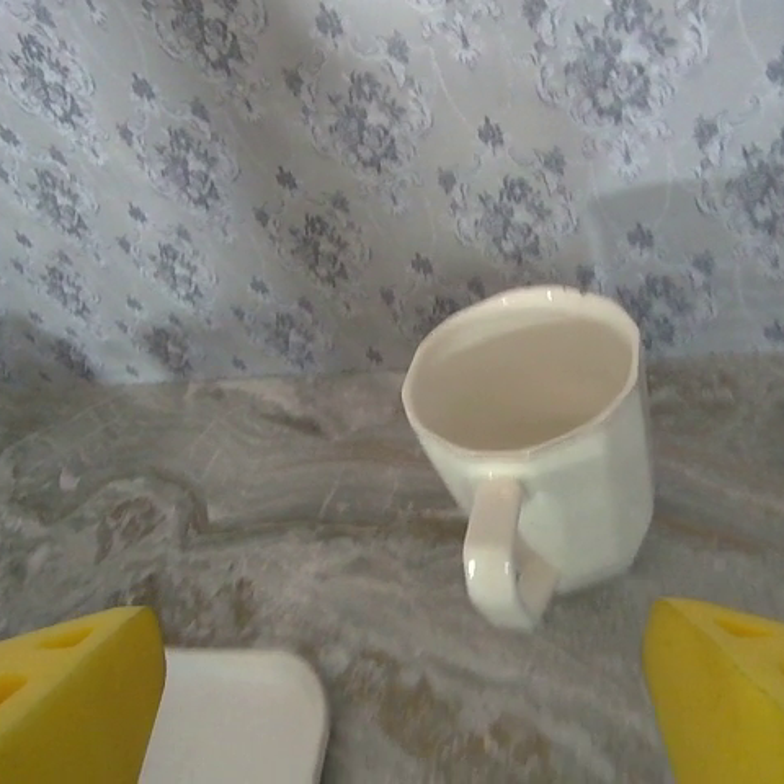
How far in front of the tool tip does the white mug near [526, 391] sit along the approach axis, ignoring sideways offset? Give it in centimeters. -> Approx. 15.5 cm.
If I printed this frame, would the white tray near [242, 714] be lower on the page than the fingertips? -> Yes.
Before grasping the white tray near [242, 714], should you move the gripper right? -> no
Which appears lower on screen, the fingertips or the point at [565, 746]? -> The point at [565, 746].
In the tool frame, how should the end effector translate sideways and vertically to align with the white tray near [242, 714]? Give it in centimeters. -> 7.0 cm left / 18.1 cm down.
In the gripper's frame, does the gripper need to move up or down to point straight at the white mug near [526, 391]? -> Down.
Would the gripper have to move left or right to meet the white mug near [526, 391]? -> Right.
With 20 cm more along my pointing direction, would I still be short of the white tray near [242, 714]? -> no
